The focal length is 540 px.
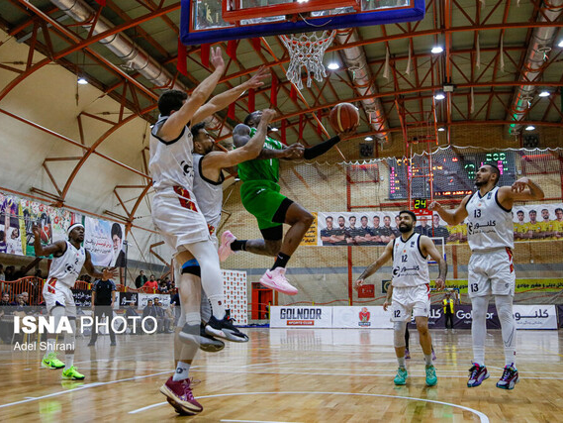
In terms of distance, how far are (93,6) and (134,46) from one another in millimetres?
1452

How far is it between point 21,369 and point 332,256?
63.5 feet

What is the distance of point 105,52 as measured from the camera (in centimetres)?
1704

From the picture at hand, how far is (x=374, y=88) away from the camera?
21.5m

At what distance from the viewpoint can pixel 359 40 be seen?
16.7 meters

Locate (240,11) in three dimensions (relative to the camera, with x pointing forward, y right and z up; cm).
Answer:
(579, -43, 212)

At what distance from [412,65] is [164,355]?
15.0 meters

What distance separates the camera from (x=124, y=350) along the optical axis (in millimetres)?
11190

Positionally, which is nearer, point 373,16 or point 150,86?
point 373,16

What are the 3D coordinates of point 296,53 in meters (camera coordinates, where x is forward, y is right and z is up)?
(9.38, 0.26, 2.71)

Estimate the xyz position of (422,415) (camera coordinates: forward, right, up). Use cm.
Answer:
(404, 106, -152)

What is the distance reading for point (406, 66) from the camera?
811 inches

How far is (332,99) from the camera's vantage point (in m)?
22.5

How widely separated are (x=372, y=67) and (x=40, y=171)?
12254 mm

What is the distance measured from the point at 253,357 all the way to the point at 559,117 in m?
21.1

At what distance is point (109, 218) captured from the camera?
69.8ft

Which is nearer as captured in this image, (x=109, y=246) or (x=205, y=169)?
(x=205, y=169)

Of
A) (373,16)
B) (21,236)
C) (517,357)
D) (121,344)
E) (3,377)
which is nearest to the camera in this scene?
(373,16)

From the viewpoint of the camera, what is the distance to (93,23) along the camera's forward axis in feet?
44.2

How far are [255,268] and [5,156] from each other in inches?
519

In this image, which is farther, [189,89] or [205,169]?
[189,89]

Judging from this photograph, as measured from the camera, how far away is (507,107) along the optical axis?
23.8m

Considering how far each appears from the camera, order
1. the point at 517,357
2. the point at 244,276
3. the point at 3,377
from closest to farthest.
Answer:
the point at 3,377 < the point at 517,357 < the point at 244,276
